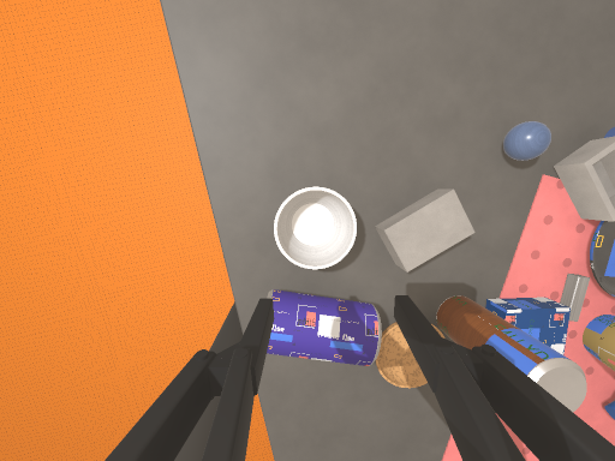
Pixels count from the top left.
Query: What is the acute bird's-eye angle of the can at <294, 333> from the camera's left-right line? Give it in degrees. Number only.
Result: 10
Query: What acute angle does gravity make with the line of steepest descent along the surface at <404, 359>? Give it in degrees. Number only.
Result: 89
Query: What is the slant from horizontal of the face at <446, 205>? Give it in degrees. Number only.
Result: 0
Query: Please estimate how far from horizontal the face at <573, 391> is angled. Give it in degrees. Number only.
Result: 0
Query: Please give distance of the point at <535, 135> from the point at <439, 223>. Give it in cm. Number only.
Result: 13.0
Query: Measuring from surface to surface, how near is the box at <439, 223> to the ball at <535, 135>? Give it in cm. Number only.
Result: 8.0
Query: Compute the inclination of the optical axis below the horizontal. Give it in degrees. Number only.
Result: 81
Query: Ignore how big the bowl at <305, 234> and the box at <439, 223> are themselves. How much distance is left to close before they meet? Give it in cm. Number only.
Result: 3.1
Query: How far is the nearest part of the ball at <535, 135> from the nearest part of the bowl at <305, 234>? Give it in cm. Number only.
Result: 18.8
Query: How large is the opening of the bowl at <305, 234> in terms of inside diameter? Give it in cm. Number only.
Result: 7.9
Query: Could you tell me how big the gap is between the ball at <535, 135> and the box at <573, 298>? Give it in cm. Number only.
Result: 16.1
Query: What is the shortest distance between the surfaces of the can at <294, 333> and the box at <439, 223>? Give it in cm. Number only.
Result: 5.2
